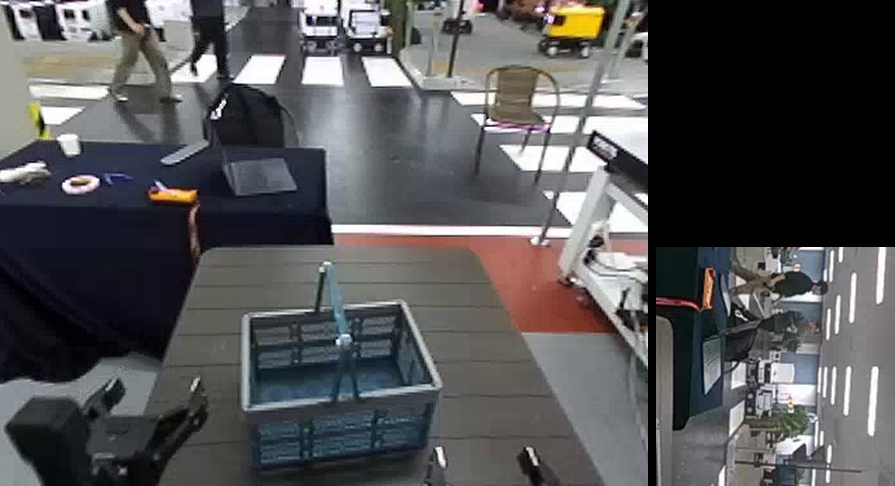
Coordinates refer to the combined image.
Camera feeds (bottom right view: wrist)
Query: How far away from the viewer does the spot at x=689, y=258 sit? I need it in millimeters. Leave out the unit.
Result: 1122
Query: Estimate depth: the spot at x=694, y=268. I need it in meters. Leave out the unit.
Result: 1.122
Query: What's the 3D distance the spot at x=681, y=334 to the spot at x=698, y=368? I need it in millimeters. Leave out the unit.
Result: 157
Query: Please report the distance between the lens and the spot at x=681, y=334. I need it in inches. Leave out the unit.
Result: 43.2
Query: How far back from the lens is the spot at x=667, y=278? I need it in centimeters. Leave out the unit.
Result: 112.1
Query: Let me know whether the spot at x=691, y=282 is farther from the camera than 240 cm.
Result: No.
